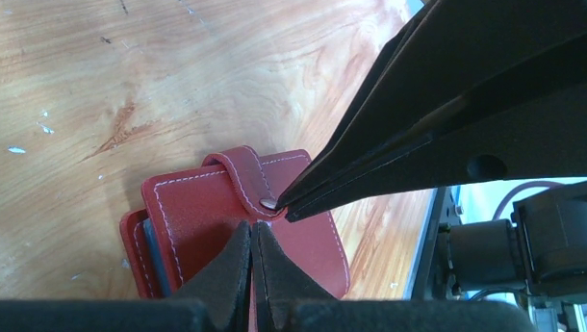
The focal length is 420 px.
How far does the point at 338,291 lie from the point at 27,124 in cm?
14.5

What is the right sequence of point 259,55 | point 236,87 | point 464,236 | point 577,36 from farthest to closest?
1. point 464,236
2. point 259,55
3. point 236,87
4. point 577,36

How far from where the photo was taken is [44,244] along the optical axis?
0.344ft

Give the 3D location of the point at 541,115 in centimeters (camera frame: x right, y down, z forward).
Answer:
(4.7, -1.0, 8.4)

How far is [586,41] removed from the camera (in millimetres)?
77

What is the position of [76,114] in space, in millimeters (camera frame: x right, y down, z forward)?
(-66, -16, 122)

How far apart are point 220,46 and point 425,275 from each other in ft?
0.849

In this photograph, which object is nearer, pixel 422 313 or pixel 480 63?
pixel 422 313

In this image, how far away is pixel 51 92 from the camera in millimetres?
116

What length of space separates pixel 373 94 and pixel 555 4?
0.049 meters

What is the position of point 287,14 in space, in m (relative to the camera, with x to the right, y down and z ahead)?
(-0.004, -0.092, 0.258)

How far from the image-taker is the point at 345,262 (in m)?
0.207

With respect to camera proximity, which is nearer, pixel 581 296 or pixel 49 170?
pixel 49 170

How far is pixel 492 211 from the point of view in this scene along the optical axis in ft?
2.285

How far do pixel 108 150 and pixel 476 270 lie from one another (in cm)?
34.5

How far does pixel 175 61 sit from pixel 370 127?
0.088m

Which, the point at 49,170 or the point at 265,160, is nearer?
the point at 49,170

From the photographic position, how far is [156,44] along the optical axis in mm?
157

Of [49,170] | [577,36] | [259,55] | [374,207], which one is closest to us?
[577,36]

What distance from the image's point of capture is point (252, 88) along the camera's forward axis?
207 mm

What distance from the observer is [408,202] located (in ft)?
1.237

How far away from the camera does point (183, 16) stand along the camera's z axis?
0.174m

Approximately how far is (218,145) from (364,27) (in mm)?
255
